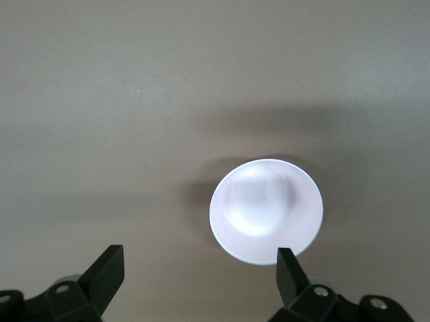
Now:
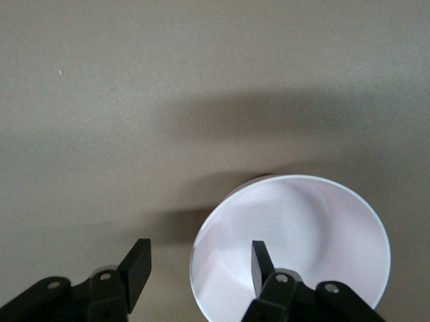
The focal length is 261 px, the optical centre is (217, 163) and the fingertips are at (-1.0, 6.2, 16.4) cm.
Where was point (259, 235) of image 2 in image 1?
[250, 199]
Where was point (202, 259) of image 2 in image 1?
[215, 210]
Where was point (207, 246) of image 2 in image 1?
[218, 201]
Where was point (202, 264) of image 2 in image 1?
[215, 213]
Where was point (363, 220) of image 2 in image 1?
[312, 193]
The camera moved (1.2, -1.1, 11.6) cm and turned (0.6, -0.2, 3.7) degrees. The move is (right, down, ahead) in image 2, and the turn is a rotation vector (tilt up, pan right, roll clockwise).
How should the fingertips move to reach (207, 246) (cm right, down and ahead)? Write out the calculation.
In image 1: (218, 201)
Lens distortion: small
Corrected for the turn = (218, 201) rotated by (-0.6, 0.2, -3.7) degrees = (221, 204)
Shift in y = 204 - 246 = -42 px
Pixels from centre = 204 - 163 = 41 px
Depth = (focal length * move down - pixels from centre * move ahead) / shift = (261 * (-1.1) - 41 * 11.6) / (-42) = (-287.1 - 475.6) / (-42) = -762.7 / (-42) = 18.2 cm
Right of the camera = (x - centre x) * depth / focal length = (207 - 217) * 18.2 / 261 = -0.7 cm
Down from the camera = (y - centre y) * depth / focal length = (246 - 163) * 18.2 / 261 = 5.8 cm
From the fingertips = (right, down, depth) - fingertips = (-0.7, 5.8, 18.2) - (-1.0, 6.2, 16.4) = (0.3, -0.4, 1.8) cm
Is that point where the fingertips would close? no
